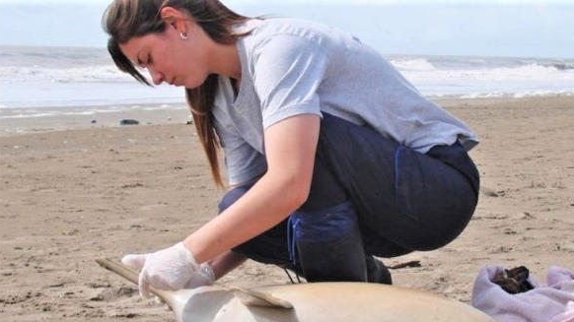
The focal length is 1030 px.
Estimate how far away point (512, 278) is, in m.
3.490
